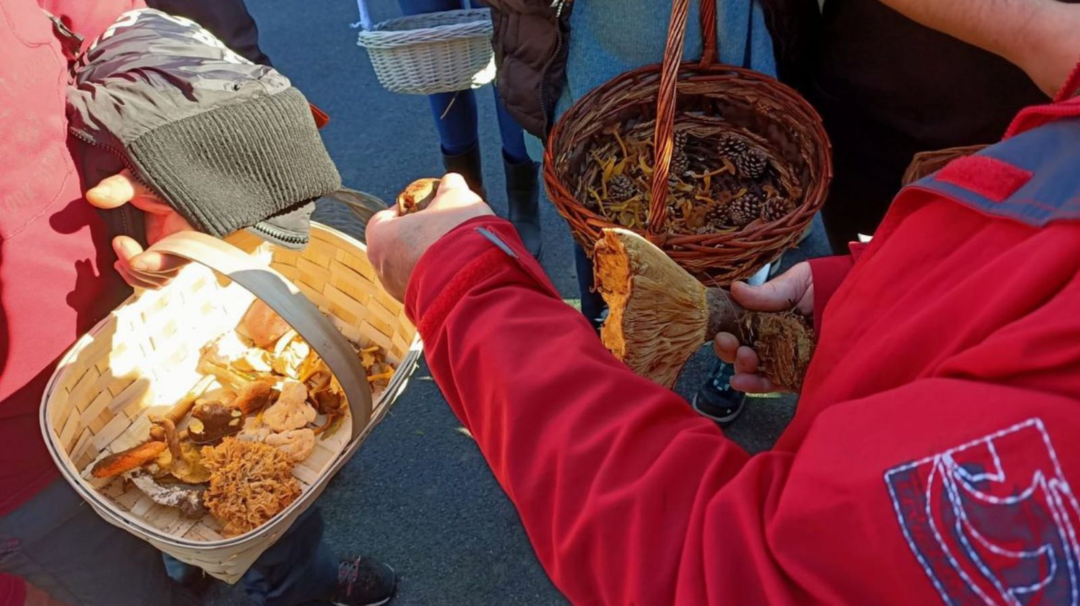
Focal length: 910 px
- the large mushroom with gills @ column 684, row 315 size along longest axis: 20.0cm.
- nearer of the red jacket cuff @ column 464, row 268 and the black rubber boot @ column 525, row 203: The red jacket cuff.
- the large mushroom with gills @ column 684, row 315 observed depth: 80.7cm.
